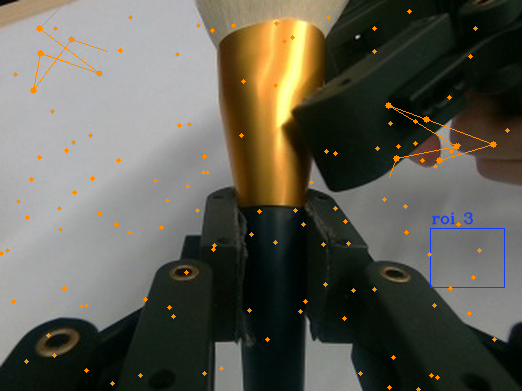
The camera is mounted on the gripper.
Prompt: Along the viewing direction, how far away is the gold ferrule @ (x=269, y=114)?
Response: 7.5cm

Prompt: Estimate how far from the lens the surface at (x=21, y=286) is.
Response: 16.6cm

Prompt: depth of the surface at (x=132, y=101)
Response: 27.6cm

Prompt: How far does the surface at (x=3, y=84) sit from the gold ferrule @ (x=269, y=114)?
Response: 30.1cm

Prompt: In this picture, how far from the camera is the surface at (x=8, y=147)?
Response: 22.7cm

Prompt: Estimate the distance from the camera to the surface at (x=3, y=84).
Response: 27.3cm

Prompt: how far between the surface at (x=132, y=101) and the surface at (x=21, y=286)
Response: 16.4cm

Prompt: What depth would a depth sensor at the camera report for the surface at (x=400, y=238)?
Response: 21.7cm

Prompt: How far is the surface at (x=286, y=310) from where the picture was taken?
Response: 7.9cm

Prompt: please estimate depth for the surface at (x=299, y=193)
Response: 7.8cm

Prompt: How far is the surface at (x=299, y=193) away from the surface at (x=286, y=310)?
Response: 2.6cm

